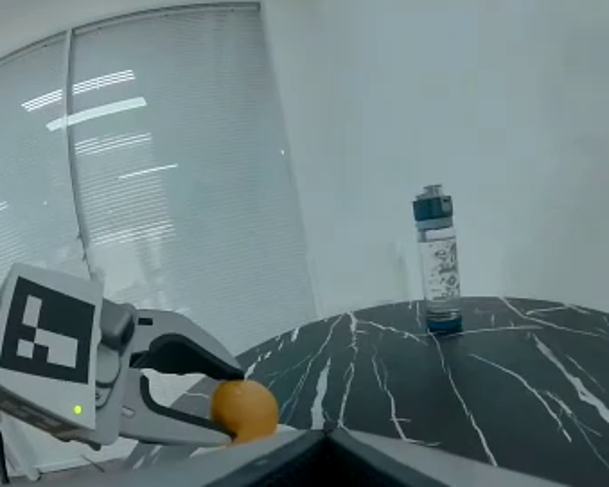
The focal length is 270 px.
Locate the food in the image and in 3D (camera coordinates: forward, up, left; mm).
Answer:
(243, 408), at (210, -143, 57)

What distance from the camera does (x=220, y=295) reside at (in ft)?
4.456

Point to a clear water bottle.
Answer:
(435, 259)

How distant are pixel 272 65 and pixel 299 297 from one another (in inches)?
51.93

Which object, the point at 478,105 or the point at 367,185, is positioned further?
the point at 367,185

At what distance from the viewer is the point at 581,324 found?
31.4 cm

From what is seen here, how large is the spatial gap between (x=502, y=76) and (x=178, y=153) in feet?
4.431

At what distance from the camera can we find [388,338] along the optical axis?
0.461m

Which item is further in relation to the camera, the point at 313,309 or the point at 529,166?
the point at 313,309

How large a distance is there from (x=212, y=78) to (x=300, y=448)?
169.8 cm

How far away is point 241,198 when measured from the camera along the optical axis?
140.9 centimetres

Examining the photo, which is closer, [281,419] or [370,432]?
[370,432]

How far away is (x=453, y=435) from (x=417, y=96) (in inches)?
37.97

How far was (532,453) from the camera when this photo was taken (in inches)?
5.64

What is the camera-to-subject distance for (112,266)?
1215 millimetres

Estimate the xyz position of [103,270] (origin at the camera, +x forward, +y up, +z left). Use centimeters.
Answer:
(120.0, -9.6, 99.2)

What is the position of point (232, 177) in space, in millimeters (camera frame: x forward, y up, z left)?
(1401, 344, 367)

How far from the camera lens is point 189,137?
4.418 feet

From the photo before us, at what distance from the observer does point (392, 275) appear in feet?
3.611
